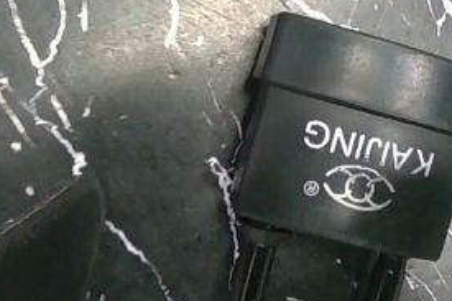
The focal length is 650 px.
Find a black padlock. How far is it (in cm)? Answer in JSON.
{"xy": [364, 129], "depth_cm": 14.4}
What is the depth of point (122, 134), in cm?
16.0
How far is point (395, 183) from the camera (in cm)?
14.7
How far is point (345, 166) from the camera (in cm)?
14.4
